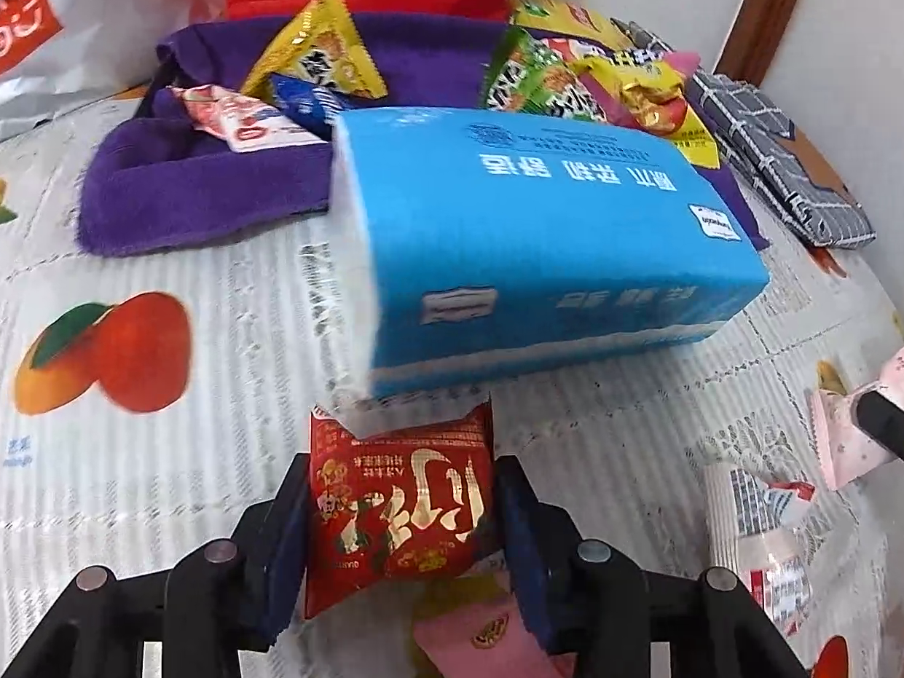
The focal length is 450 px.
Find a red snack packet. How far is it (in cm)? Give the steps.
Location: (403, 502)
Opposite edges: (312, 510), (492, 510)
Apparent span = 492 - 312 = 180 px
Physical span ~ 4.1 cm
Depth = focal length * physical span / apparent span = 450 * 4.1 / 180 = 10.2 cm
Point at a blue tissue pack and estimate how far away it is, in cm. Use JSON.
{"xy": [492, 242], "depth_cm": 10.6}
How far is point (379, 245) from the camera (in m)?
0.10
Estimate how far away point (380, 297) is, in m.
0.10
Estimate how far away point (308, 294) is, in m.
0.16
